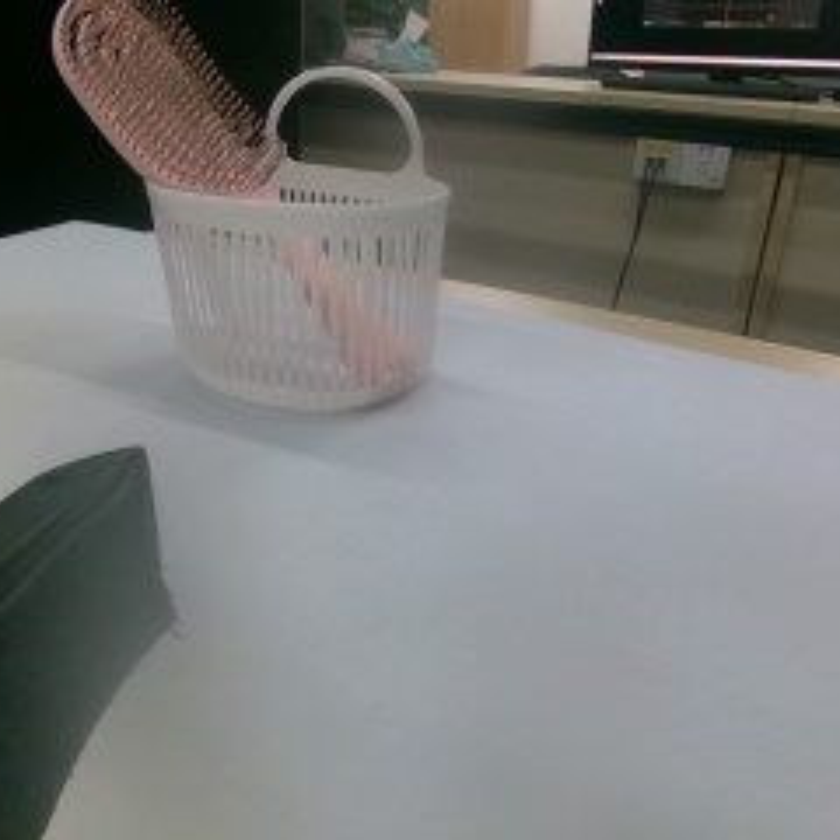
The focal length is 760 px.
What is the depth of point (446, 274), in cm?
172.4
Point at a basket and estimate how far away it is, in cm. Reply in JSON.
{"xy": [306, 264], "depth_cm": 30.8}
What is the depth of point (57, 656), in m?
0.069
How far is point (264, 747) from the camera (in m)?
0.186
